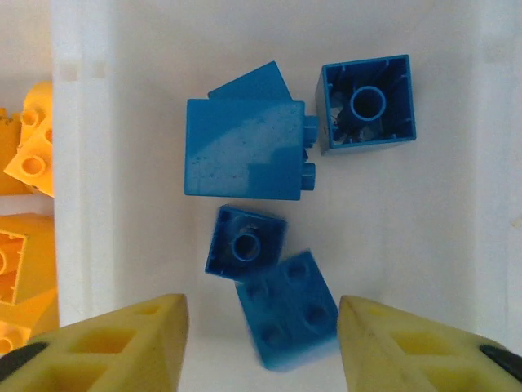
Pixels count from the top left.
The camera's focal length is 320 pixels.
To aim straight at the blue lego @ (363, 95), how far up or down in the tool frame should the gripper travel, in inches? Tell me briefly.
Move 2.0 inches up.

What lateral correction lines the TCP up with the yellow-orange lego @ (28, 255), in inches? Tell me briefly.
4.1 inches to the left, roughly.

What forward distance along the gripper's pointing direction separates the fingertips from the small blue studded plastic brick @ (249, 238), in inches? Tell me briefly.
2.0 inches or so.

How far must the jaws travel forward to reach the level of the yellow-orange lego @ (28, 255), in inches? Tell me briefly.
Still 1.7 inches.

